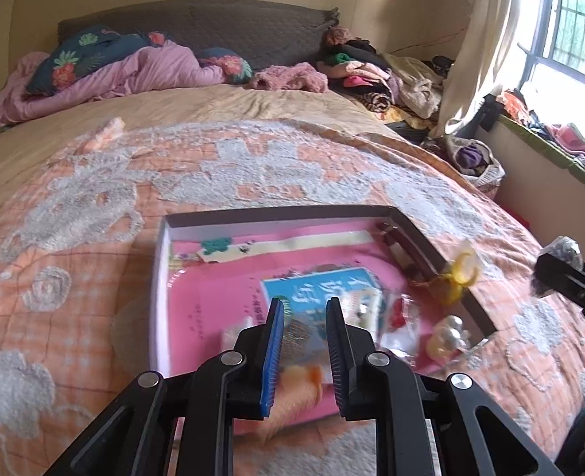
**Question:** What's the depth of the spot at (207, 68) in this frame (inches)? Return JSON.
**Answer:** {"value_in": 46.0}

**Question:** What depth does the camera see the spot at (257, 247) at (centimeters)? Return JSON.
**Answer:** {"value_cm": 30.8}

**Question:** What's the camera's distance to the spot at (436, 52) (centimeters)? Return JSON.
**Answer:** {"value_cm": 157.1}

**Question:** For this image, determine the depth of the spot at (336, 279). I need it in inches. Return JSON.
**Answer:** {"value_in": 11.1}

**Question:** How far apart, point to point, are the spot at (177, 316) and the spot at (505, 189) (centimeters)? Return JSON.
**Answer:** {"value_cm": 189.5}

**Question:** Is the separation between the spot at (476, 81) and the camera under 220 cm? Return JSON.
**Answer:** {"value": true}

